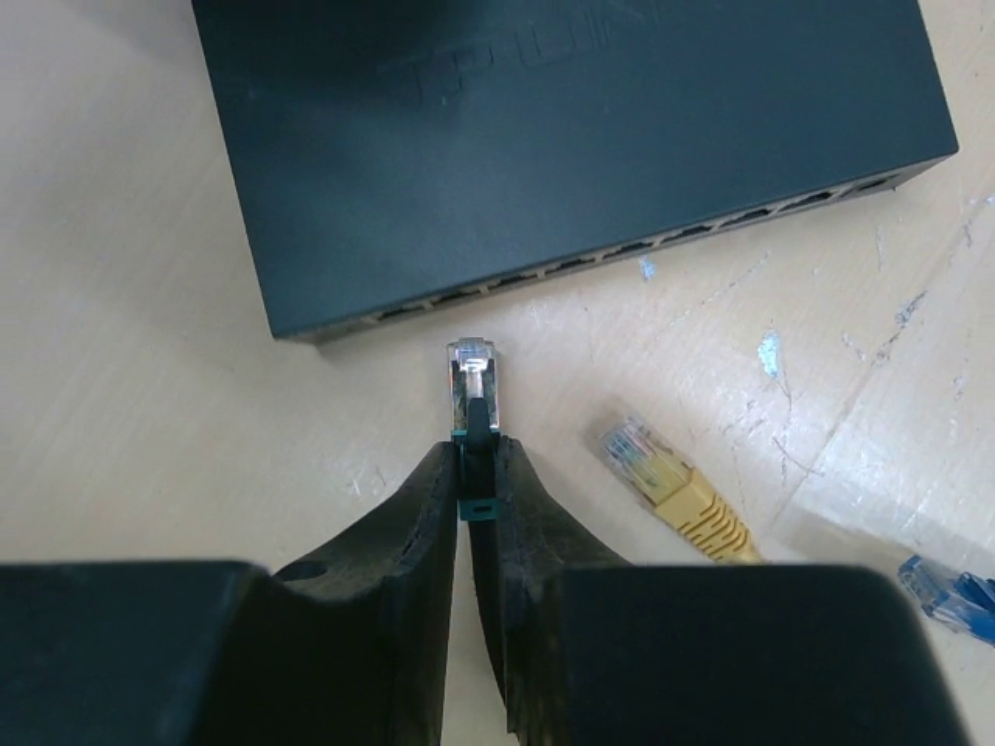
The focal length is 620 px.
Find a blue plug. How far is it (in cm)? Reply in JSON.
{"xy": [949, 594], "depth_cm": 12.5}
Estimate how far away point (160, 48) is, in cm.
17.0
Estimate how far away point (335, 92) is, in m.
0.140
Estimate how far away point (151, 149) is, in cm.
17.0
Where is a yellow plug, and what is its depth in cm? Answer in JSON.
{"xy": [669, 484], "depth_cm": 14.7}
